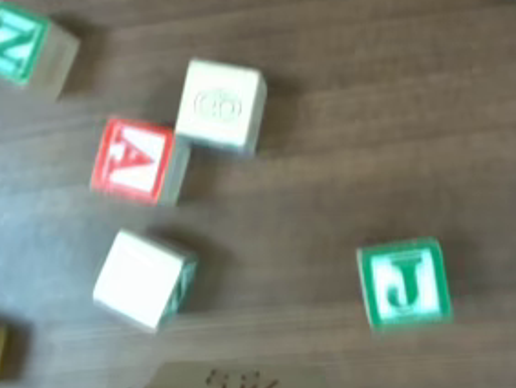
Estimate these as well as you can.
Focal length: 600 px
For the green-sided wooden cube seen at (403, 268), the width is 3.1 cm.
